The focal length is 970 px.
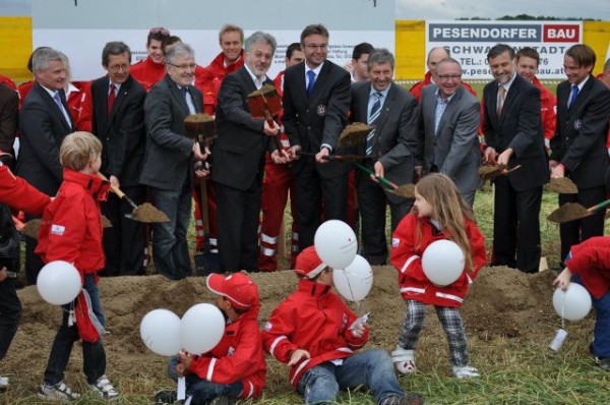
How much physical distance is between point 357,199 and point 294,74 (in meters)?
1.34

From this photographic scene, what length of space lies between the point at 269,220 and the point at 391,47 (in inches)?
157

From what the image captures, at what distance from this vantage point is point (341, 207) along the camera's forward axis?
876 cm

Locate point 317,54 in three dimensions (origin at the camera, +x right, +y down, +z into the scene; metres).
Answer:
(0.11, -1.32, 8.63)

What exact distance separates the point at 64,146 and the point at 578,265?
3304 millimetres

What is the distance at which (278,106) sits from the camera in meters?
8.29

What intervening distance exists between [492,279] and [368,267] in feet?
8.82

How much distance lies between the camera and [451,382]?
19.3ft

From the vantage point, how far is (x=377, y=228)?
8.95m

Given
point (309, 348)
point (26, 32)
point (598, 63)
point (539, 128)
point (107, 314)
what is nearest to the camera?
point (309, 348)

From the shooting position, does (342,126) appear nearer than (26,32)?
Yes

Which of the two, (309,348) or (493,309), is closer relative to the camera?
(309,348)

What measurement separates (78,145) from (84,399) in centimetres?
150

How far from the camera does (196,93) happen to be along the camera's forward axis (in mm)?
8664

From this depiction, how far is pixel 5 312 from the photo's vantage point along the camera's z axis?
231 inches

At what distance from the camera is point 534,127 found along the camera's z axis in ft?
28.8

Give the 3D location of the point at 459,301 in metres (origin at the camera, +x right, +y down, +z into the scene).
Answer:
(0.97, 0.63, 6.11)

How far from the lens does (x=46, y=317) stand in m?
7.35

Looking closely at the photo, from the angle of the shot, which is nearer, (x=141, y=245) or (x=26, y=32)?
(x=141, y=245)

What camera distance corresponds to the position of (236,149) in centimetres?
862

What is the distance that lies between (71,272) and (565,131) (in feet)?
18.1

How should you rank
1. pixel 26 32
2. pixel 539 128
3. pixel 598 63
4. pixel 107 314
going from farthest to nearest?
1. pixel 598 63
2. pixel 26 32
3. pixel 539 128
4. pixel 107 314

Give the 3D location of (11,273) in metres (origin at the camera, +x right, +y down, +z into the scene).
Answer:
(-1.77, 0.43, 5.83)
